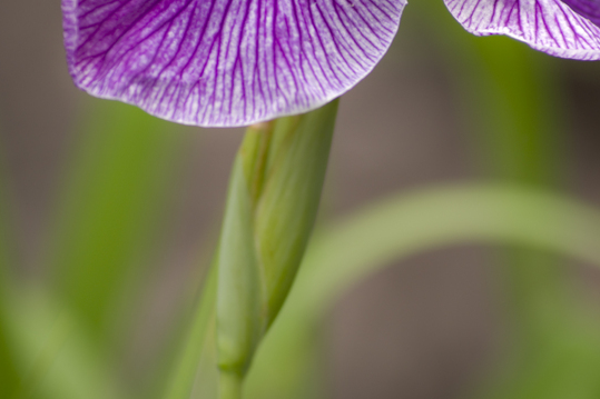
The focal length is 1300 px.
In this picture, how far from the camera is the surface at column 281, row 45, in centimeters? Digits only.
25.5

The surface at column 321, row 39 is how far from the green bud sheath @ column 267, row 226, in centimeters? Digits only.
5.3

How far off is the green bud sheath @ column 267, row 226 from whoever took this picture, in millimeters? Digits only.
288

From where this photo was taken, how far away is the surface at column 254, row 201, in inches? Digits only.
11.4

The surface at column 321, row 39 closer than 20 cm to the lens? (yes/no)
No

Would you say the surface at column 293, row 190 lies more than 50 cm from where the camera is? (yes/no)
No

